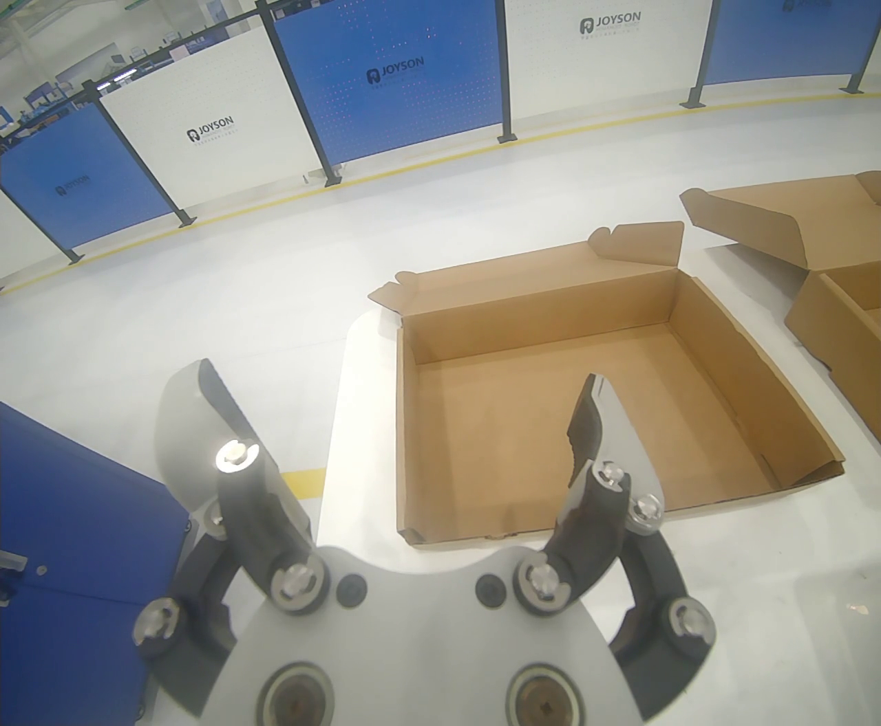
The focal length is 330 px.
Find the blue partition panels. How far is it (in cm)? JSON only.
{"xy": [394, 70], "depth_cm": 236.8}
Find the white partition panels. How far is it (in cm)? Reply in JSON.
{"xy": [213, 132], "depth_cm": 267.8}
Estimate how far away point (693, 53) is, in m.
2.224
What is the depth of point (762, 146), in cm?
196.8
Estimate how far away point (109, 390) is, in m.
1.795
